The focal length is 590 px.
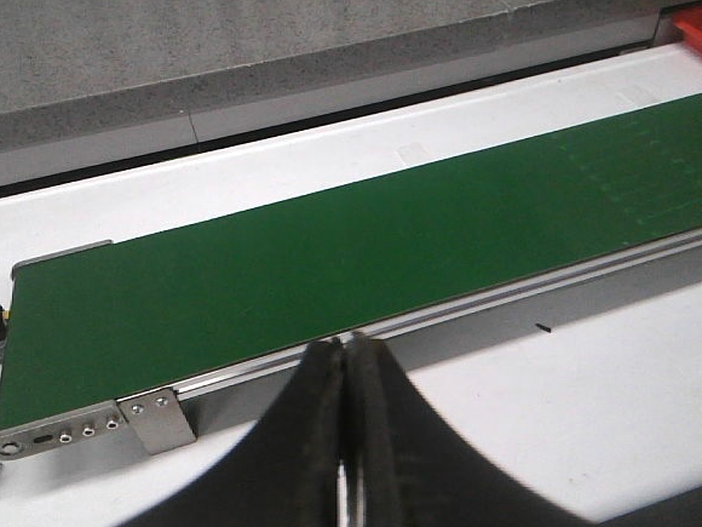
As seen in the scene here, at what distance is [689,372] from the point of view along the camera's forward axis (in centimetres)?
44.1

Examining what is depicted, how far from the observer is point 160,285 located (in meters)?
0.444

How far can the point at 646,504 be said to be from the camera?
38.3cm

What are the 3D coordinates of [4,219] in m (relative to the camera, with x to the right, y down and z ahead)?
(-0.361, -0.046, 0.618)

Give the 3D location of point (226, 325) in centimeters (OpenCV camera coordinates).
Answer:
(-8.6, 4.3, 41.3)

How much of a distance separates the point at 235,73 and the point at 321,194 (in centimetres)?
20.8

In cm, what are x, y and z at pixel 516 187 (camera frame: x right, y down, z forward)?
(13.6, -6.3, 48.8)

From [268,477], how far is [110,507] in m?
0.390

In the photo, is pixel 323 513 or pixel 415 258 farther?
pixel 415 258

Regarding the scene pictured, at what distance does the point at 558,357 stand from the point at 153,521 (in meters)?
0.437

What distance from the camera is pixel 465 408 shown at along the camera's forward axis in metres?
0.434

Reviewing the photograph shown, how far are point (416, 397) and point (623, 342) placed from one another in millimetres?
421

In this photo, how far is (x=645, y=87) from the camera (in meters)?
0.700

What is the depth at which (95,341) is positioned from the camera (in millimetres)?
412

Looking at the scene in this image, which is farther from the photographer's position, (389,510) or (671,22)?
(671,22)

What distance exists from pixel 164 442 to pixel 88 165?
0.369 metres

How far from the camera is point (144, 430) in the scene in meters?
0.404

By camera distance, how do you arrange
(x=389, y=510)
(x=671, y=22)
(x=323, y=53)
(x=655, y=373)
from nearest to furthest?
(x=389, y=510), (x=655, y=373), (x=323, y=53), (x=671, y=22)

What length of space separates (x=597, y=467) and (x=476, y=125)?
40.2 centimetres

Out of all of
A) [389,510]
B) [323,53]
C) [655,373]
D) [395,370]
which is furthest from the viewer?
[323,53]

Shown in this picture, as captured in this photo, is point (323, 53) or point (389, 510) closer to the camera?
point (389, 510)

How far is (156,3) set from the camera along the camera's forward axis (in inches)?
29.09

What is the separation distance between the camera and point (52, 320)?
428 millimetres
